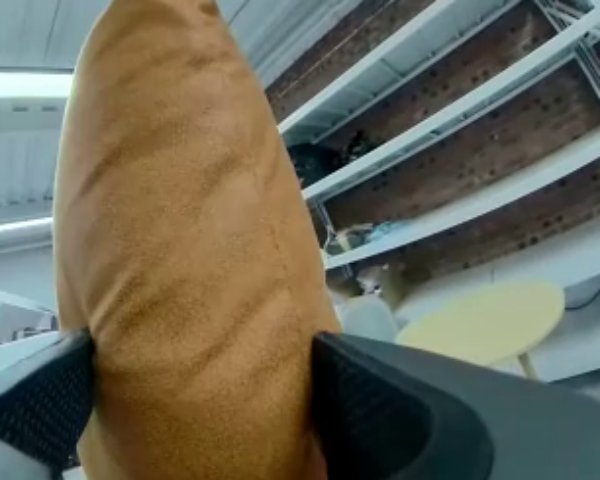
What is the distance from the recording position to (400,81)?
1.820 meters

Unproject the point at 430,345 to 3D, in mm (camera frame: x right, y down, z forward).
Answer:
(427, 339, 974)

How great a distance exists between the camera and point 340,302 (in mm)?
1905

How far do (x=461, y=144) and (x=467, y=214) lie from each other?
27.59 inches

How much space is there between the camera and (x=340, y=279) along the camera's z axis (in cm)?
226.5

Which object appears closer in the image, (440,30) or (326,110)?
(440,30)

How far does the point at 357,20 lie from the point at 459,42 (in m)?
0.748

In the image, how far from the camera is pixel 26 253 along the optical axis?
3.757 meters

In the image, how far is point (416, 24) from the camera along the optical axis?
1188 mm

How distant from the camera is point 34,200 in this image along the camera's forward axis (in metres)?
2.864

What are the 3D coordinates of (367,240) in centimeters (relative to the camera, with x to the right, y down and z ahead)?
(37.4, 0.3, 171.1)

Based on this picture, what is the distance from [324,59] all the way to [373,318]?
1.847 metres

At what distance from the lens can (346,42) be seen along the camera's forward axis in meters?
1.975

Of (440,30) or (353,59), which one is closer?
(440,30)

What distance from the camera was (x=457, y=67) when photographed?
1.656 m

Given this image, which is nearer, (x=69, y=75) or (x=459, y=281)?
(x=69, y=75)

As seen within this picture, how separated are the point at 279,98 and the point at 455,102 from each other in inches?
62.80
